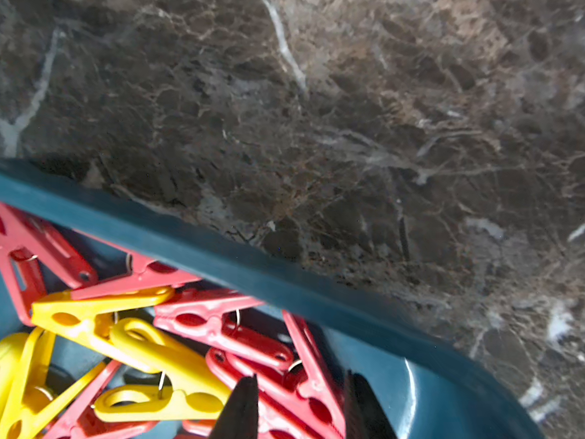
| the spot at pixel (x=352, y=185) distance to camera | 13.5 cm |
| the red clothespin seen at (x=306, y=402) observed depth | 13.2 cm |
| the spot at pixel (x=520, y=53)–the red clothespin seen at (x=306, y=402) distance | 14.9 cm |
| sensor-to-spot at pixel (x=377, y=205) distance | 13.5 cm |
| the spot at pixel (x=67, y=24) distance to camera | 13.5 cm |
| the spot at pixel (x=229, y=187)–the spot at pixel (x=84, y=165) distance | 6.3 cm |
